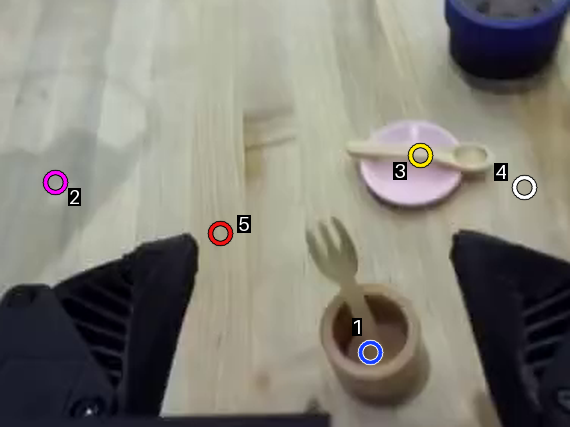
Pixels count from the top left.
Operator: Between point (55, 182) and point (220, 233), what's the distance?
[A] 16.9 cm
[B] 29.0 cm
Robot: [A]
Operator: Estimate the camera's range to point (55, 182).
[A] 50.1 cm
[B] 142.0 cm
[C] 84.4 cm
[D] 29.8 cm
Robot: [A]
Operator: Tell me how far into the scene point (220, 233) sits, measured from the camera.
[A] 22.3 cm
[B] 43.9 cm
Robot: [B]
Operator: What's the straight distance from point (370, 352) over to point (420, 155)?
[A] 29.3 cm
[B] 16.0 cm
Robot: [B]
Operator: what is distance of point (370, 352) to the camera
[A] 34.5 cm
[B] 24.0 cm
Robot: [A]
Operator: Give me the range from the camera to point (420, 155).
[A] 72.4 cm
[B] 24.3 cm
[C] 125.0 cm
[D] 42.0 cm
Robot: [D]
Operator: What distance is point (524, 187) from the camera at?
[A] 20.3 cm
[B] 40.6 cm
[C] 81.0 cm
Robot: [B]
